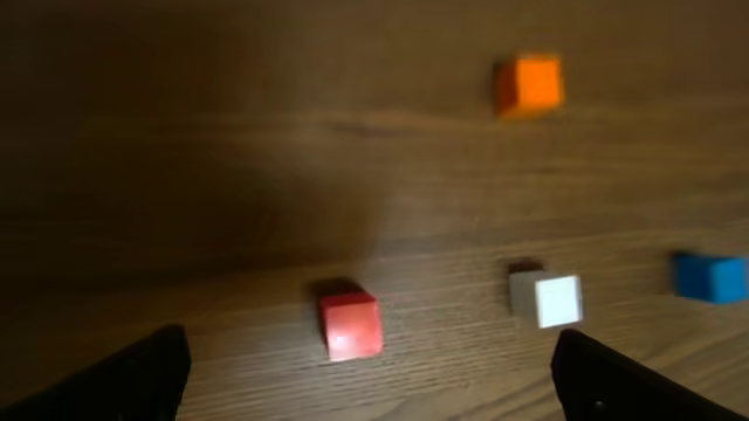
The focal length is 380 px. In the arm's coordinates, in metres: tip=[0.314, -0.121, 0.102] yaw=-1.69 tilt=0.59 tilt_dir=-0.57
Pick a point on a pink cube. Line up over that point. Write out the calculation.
Pink cube: at (350, 324)
Spot straight below the gripper: (322, 287)
Gap right in the picture ~ 0.012 m
Gap up in the picture ~ -0.014 m
Picture right, in the arm's axes = (cos(yaw), sin(yaw)) = (cos(-1.69), sin(-1.69)) = (-0.119, -0.993)
Picture up, in the arm's axes = (-sin(yaw), cos(yaw)) = (0.993, -0.119)
Move = gap right * picture right + gap up * picture up = 0.012 * (-0.119, -0.993) + (-0.014) * (0.993, -0.119) = (-0.015, -0.010) m
Goal = tip + move = (0.314, -0.121) + (-0.015, -0.010) = (0.299, -0.131) m
Distance to move = sqrt((-0.015)**2 + (-0.010)**2) = 0.018 m
Lined up before moving (within 0.02 m)? 0.018 < 0.02, so yes
